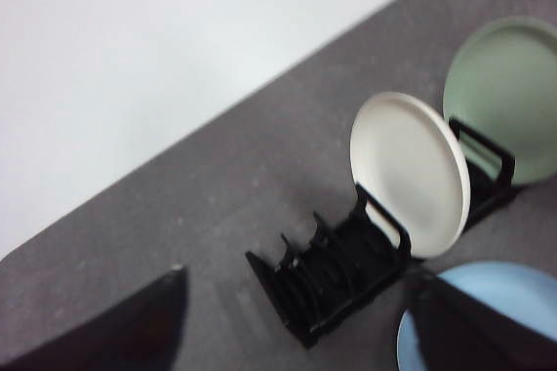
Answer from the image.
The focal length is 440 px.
the blue plate at (520, 291) lateral side relative to the gripper	Right
the blue plate at (520, 291) forward distance from tips along the gripper's pointing direction	31.0 cm
wrist cam up-down from the gripper's centerline to the blue plate at (520, 291)	20.9 cm down
